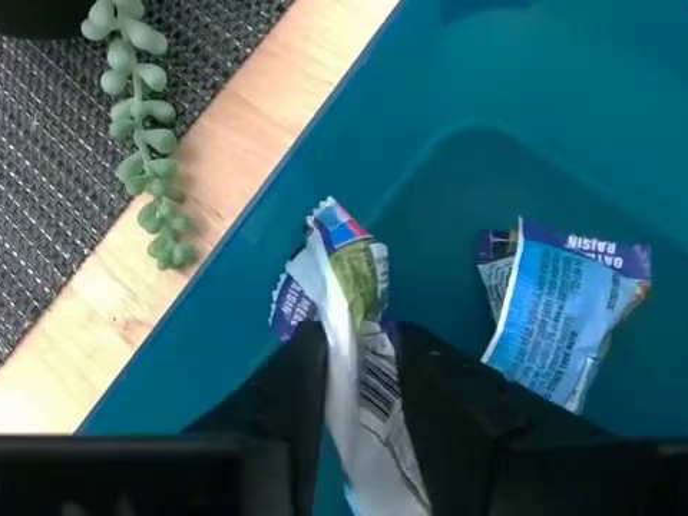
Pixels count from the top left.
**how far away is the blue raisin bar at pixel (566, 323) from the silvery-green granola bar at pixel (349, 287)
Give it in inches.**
Taking depth into account, the silvery-green granola bar at pixel (349, 287) and the blue raisin bar at pixel (566, 323) are 2.0 inches apart.

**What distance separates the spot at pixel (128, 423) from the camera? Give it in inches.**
The camera is separated from the spot at pixel (128, 423) by 6.0 inches.

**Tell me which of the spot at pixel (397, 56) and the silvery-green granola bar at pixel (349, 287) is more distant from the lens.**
Measured from the camera, the farther of the spot at pixel (397, 56) and the silvery-green granola bar at pixel (349, 287) is the spot at pixel (397, 56).

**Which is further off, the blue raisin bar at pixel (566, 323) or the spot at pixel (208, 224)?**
As for the blue raisin bar at pixel (566, 323) and the spot at pixel (208, 224), the farther away is the spot at pixel (208, 224).

